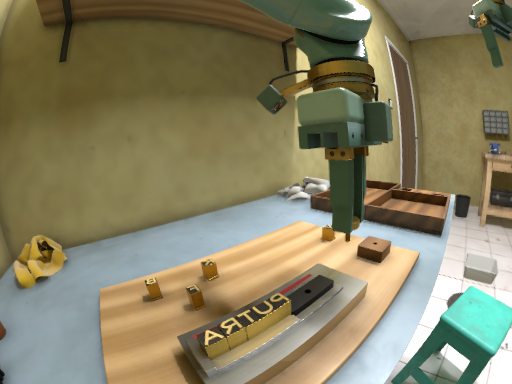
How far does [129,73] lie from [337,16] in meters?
0.523

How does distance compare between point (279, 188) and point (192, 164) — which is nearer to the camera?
point (192, 164)

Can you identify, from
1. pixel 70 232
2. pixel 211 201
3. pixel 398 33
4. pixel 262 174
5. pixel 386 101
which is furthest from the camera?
pixel 398 33

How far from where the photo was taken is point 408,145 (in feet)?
6.281

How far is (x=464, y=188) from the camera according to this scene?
2069 millimetres

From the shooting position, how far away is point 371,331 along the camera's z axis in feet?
0.502

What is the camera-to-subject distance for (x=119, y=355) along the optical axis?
0.130 meters

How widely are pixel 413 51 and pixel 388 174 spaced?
2.499 metres

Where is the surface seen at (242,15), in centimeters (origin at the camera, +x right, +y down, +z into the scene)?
(-4.1, -53.9, 50.6)

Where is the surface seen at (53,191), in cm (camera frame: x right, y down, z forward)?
(-48.8, -0.1, 35.9)

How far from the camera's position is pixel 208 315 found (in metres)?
0.198

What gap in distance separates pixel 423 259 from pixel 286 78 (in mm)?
752

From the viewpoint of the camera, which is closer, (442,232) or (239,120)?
(442,232)

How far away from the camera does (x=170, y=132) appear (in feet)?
1.745

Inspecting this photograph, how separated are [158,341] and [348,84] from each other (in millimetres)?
292

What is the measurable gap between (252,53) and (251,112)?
0.735 ft

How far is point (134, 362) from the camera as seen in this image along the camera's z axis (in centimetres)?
12.7

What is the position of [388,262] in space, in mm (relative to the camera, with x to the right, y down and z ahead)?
(184, 98, 250)

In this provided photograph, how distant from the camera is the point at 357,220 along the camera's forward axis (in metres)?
0.209

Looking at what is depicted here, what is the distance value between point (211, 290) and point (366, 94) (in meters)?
0.271

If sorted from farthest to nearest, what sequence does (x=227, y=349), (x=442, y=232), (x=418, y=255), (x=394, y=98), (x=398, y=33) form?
(x=398, y=33), (x=394, y=98), (x=442, y=232), (x=418, y=255), (x=227, y=349)

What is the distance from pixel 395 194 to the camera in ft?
1.758

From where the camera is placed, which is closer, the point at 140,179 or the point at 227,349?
the point at 227,349
